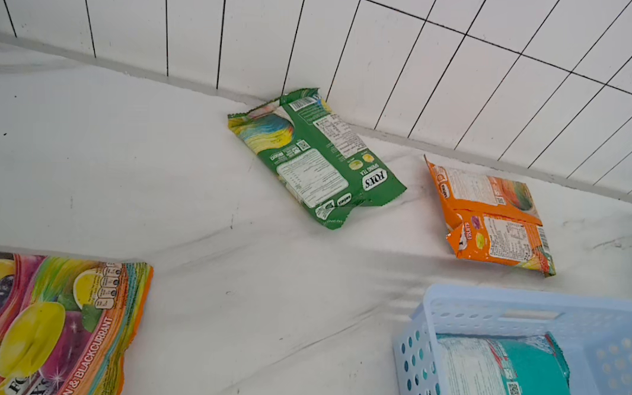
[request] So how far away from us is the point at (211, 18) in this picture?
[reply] 17.7 in.
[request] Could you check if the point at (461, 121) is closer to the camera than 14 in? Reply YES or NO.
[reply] NO
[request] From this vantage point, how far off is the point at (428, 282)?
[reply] It's roughly 16.5 in from the lens.
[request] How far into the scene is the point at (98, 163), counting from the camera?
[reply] I'd estimate 15.3 in.
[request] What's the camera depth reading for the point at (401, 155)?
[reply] Roughly 20.7 in from the viewpoint.
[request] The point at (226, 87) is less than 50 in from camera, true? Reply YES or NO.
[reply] YES
